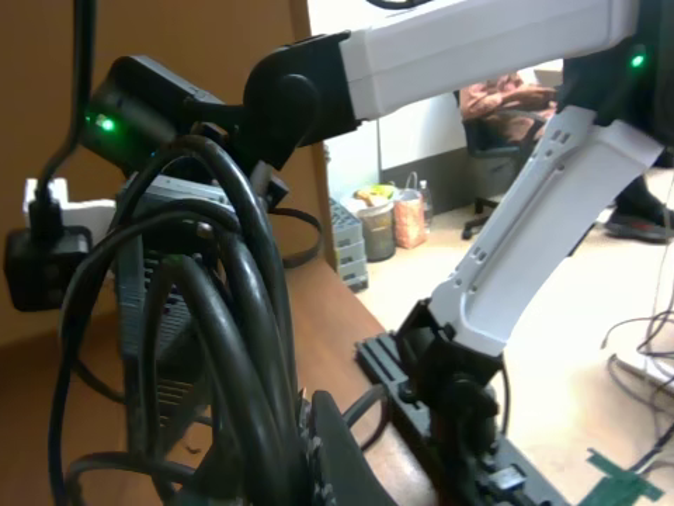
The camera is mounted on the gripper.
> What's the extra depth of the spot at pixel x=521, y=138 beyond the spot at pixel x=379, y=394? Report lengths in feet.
5.8
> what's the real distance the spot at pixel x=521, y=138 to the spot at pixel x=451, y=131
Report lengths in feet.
1.6
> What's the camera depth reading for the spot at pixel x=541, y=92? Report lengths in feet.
7.5
